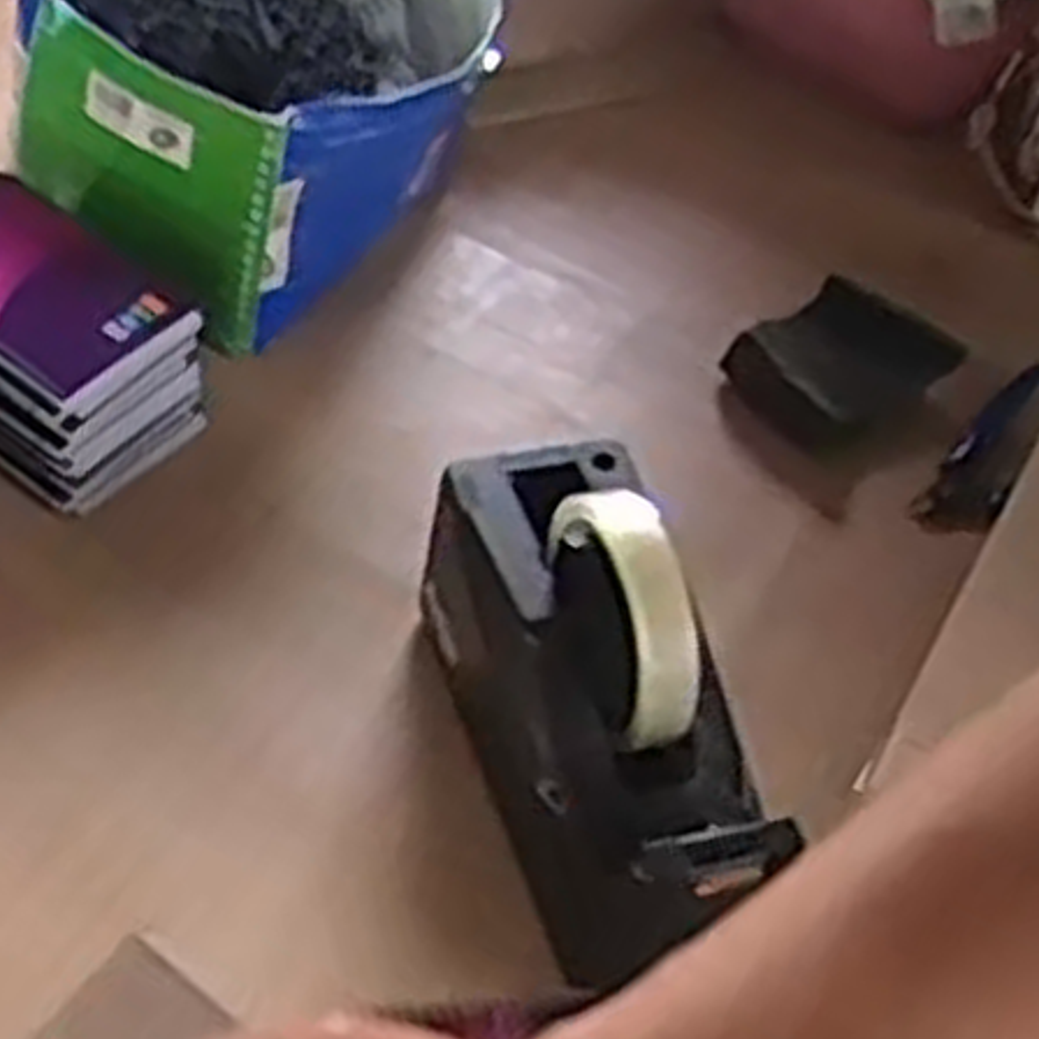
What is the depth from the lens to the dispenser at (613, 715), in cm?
65.9
